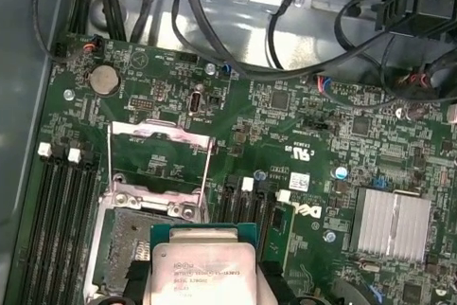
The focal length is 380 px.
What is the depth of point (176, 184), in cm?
26.0
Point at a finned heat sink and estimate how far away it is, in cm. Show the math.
Position in the image: (393, 224)
Edges: (355, 220), (428, 229)
Span in the image = sqrt((428 - 355)**2 + (229 - 220)**2) = 74 px
True span ~ 4.7 cm
Distance from the camera = focal length * true span / span in the image = 380 * 4.7 / 74 = 24.1 cm
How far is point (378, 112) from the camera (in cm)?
26.0
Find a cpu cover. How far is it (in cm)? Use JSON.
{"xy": [163, 152], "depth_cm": 26.1}
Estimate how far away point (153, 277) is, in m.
0.154
